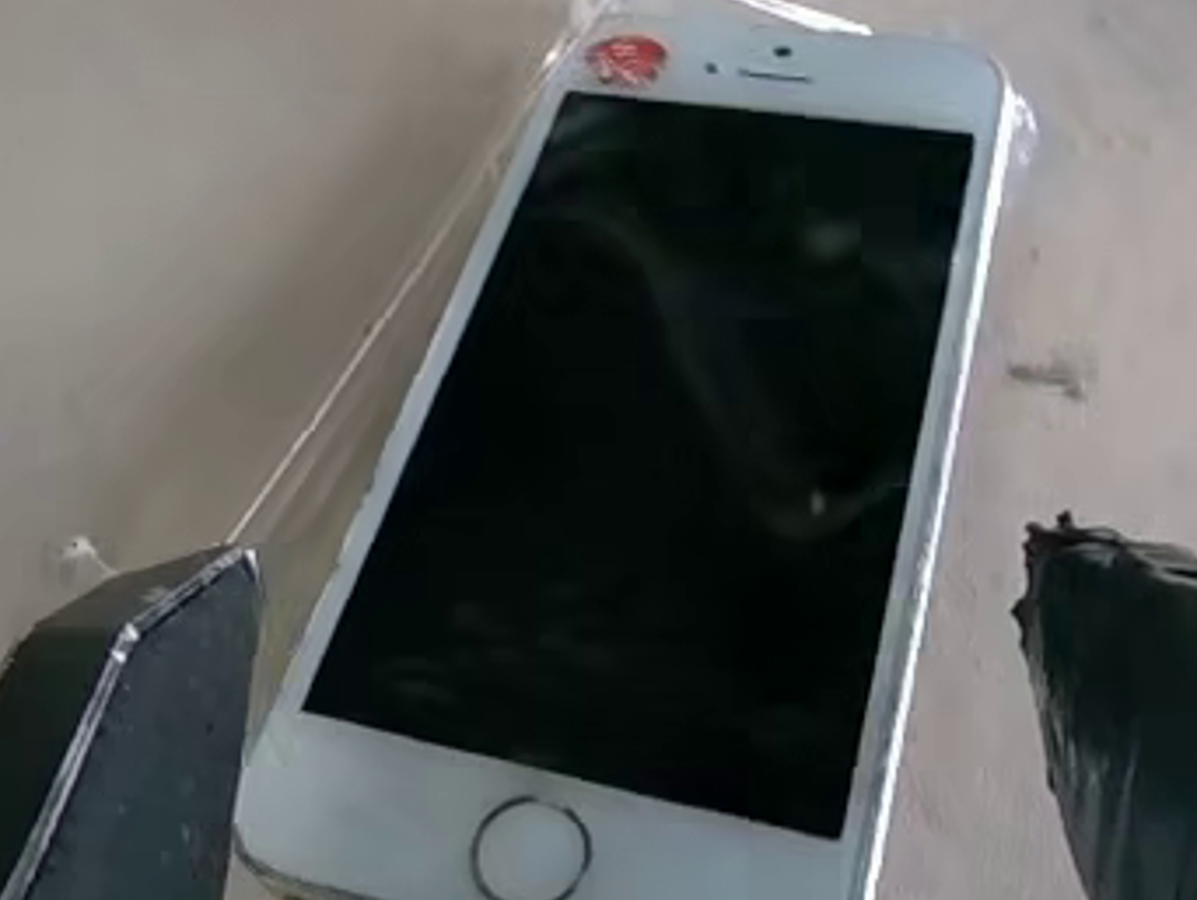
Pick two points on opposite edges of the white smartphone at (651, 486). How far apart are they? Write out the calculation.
True span ≈ 5.7 cm
Endpoints: (396, 420), (934, 561)
Span in pixels = √((934 - 396)² + (561 - 420)²) = 556 px
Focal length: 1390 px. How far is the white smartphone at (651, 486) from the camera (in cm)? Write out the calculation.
Distance = focal length · true span / span in pixels = 1390 · 5.7 / 556 = 14.2 cm
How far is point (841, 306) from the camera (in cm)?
15.3
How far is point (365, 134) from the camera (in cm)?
18.6
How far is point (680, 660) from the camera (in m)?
0.131
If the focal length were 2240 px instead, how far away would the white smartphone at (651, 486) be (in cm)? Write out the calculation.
Distance = focal length · true span / span in pixels = 2240 · 5.7 / 556 = 23.0 cm
